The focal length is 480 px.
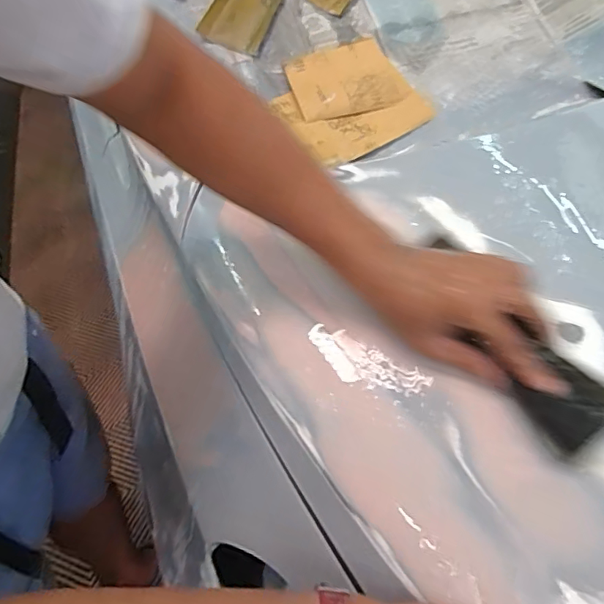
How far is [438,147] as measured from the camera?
57.2cm

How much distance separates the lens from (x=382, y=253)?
39.7cm

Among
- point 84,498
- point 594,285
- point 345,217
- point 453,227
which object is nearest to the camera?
point 345,217

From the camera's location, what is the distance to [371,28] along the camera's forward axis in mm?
647

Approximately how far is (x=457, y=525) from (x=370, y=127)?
46.8cm

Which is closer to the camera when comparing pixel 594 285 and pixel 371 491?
pixel 371 491

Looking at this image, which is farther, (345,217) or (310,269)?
(310,269)

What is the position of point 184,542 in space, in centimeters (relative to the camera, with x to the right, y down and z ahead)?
(-11.0, 23.4, 53.7)

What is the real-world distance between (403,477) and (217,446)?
0.19m

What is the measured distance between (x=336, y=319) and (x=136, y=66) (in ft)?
0.88

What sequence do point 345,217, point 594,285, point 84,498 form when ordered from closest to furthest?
point 345,217, point 594,285, point 84,498

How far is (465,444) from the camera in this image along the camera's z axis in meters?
0.40

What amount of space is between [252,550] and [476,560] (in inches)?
7.66

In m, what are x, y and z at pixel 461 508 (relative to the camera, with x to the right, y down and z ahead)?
(0.125, 0.155, 0.379)

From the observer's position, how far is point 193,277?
1.680ft

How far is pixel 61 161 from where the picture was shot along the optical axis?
7.302ft

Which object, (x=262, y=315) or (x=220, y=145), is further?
(x=262, y=315)

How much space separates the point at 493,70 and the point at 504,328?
45.6 cm

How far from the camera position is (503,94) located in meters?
0.62

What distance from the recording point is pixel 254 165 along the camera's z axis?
1.213 ft

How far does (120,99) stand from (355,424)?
1.025 feet

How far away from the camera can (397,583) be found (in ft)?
1.26

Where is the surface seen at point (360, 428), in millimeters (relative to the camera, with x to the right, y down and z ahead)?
(53, 104, 419)
